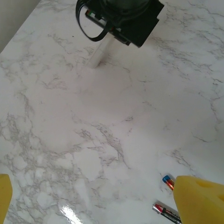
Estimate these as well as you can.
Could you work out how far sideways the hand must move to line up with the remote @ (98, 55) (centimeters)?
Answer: right: 1.1 centimeters
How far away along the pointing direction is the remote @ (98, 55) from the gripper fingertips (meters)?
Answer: 0.310 meters
